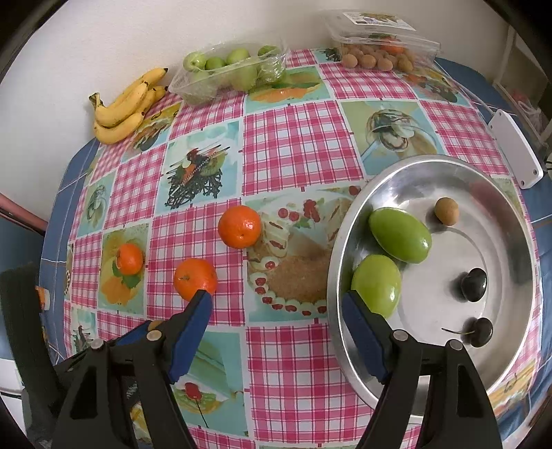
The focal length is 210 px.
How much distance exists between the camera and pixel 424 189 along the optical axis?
6.22 inches

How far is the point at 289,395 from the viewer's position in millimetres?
142

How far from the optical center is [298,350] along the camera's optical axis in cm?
15.4

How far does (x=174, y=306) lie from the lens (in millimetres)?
190

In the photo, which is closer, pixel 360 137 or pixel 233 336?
pixel 233 336

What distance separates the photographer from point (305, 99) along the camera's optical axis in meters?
0.226

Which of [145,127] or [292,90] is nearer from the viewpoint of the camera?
[292,90]

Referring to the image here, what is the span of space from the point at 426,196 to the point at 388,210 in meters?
0.063

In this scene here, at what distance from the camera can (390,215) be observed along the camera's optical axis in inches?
5.47

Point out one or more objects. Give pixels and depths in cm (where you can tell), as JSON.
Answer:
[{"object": "tangerine", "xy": [195, 279], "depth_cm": 15.9}, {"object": "metal bowl", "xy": [518, 221]}, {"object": "similar brown fruit", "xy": [446, 211], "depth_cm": 13.7}]

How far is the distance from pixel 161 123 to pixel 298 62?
0.261 metres

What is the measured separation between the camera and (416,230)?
0.130 metres

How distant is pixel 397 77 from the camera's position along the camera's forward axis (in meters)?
0.213

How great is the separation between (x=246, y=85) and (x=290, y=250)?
0.800 ft

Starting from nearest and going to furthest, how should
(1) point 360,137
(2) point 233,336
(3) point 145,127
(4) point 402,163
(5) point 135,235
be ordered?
(4) point 402,163 → (2) point 233,336 → (1) point 360,137 → (5) point 135,235 → (3) point 145,127

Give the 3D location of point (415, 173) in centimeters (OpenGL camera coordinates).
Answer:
(12.3, 5.5, -14.9)

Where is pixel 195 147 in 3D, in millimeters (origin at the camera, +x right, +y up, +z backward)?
(-104, 117, -246)

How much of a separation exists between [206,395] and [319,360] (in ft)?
0.378
